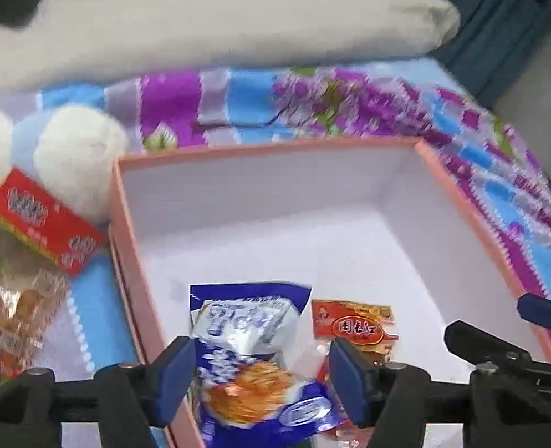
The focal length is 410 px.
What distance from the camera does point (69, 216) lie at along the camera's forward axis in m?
0.316

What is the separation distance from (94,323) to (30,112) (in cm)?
23.2

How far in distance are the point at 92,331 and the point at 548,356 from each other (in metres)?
0.422

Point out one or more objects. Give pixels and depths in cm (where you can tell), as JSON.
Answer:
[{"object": "blue-and-white foil snack bag", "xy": [259, 367]}, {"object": "red snack packet", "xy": [42, 223], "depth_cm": 30.5}]

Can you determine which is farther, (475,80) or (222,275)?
(475,80)

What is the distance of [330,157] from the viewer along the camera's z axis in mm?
404

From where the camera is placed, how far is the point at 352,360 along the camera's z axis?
0.384ft

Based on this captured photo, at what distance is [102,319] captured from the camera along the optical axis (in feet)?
1.063

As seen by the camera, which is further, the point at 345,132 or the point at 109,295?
the point at 345,132

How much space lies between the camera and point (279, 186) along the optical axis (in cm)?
40.9

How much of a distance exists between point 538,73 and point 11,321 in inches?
99.30

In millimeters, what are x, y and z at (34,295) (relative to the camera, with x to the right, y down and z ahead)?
(-200, 57, 299)

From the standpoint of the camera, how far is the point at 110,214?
33.3cm

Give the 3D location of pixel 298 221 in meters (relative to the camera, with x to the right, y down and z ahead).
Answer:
(0.026, -0.003, 0.465)

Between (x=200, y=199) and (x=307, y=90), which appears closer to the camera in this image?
(x=200, y=199)

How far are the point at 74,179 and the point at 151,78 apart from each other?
194mm

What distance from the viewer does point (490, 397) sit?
0.264 ft

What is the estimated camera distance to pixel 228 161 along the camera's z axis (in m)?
0.347
